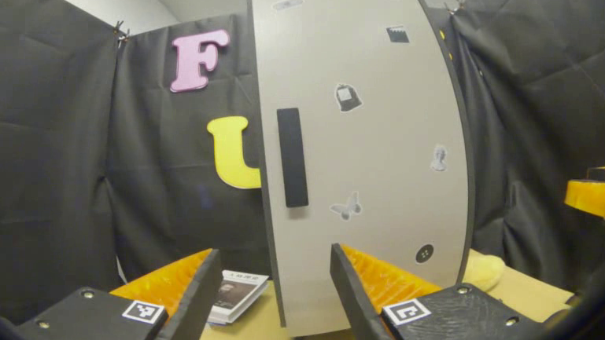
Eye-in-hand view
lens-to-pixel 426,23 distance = 36.6 cm
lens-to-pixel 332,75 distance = 40.9 cm
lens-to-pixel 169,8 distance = 203.0 cm
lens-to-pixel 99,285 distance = 73.8 cm
